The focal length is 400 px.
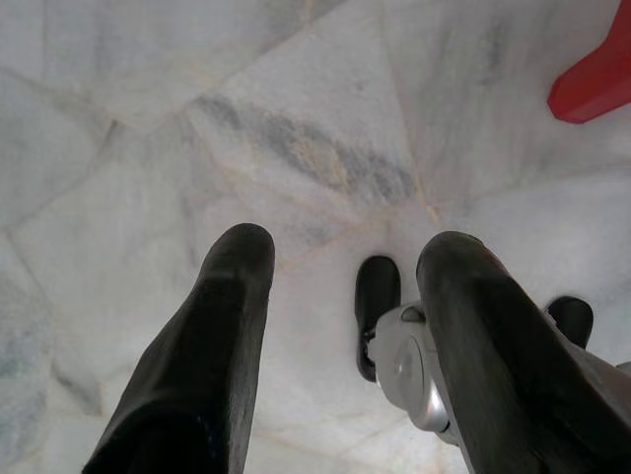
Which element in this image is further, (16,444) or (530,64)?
(16,444)

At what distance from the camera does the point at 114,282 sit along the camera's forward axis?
0.670 meters

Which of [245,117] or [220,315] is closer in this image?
[220,315]

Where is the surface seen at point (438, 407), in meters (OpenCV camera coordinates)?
(0.077, 0.110, 0.258)

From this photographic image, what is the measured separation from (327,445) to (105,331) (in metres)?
0.413

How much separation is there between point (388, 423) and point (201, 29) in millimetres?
700

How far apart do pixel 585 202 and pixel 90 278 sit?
0.802 metres

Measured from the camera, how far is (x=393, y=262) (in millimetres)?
624

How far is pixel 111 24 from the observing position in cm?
66.1

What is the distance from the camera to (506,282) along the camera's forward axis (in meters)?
0.076

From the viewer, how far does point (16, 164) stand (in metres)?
0.678

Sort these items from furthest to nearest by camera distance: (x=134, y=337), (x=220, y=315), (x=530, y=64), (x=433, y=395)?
(x=134, y=337) → (x=530, y=64) → (x=433, y=395) → (x=220, y=315)

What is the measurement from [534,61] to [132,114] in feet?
2.105

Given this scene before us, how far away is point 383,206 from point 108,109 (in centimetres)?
48.0

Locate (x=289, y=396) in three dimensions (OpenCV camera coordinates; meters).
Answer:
(-0.047, 0.256, 0.647)

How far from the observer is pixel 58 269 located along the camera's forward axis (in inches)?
26.65

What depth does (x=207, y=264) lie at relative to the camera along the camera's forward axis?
0.086m

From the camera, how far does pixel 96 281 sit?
67.3 cm

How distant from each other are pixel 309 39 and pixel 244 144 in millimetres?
195

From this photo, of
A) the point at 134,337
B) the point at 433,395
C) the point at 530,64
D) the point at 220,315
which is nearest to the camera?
the point at 220,315

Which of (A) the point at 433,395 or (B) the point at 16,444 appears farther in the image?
(B) the point at 16,444

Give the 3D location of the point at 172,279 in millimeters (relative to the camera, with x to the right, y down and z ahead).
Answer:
(-242, 71, 662)

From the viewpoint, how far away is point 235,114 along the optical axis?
25.42 inches
